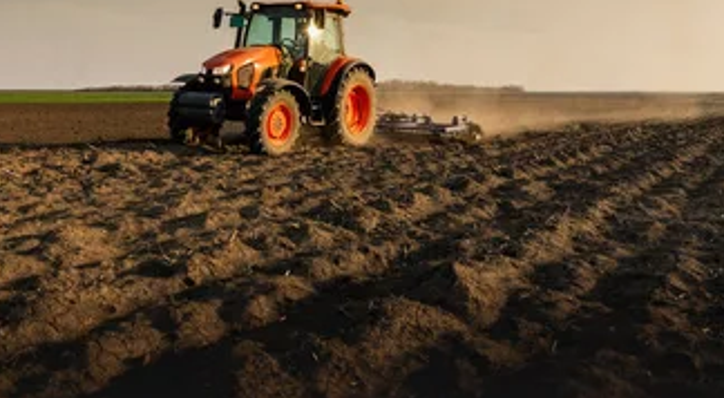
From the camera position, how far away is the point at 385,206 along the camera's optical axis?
26.4 ft

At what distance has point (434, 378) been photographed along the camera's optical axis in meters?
3.87

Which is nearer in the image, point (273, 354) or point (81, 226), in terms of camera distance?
point (273, 354)

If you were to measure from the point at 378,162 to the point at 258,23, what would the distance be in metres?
3.66

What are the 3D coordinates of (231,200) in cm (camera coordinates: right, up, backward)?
(-150, -1, -822)

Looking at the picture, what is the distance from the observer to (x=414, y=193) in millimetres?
8749

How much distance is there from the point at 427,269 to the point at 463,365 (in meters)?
1.75

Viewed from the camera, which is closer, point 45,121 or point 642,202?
point 642,202

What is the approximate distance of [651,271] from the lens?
5748 millimetres

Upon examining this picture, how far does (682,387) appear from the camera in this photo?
12.6 feet

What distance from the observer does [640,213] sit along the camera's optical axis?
319 inches

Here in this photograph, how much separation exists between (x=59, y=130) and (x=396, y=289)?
1897cm

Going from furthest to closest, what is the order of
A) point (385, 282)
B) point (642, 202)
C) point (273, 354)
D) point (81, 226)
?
point (642, 202) > point (81, 226) > point (385, 282) > point (273, 354)

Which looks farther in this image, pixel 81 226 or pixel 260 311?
pixel 81 226

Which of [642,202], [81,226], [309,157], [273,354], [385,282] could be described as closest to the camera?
[273,354]

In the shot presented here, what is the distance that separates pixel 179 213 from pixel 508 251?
332 cm

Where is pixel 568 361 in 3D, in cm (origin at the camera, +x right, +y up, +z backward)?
(109, -86, -410)

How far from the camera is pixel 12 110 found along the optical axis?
3452 cm

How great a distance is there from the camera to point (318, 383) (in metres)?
3.70

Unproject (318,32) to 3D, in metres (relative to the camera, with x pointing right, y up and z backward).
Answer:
(-0.83, 3.15, -13.52)

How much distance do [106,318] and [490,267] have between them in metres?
2.82

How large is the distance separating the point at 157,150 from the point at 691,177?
8524 millimetres

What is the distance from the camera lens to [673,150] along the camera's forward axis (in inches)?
587
